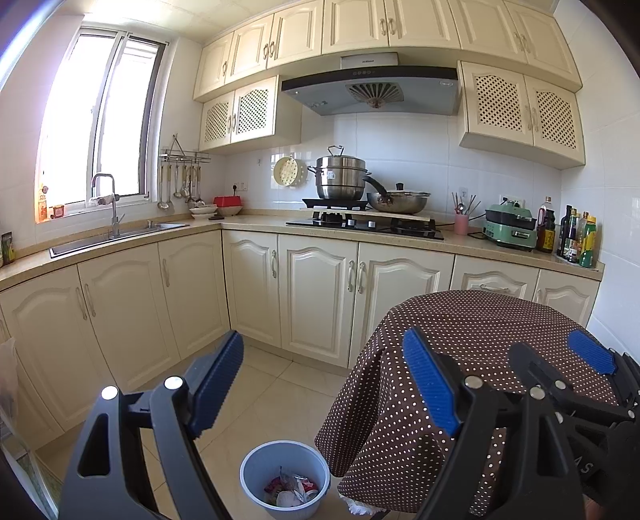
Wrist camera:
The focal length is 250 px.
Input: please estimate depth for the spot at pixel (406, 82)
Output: It's roughly 858 mm from the lens.
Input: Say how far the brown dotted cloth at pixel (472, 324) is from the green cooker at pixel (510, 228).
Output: Straight line: 710 mm.
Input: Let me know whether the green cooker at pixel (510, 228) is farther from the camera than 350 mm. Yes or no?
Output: yes
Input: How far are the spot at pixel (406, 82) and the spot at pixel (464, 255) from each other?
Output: It comes to 831 mm.
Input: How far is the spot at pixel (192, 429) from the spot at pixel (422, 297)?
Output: About 588 mm, straight-line.
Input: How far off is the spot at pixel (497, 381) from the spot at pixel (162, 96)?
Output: Just about 2210 mm.
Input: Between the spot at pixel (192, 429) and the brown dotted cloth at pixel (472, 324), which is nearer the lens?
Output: The spot at pixel (192, 429) is closest.
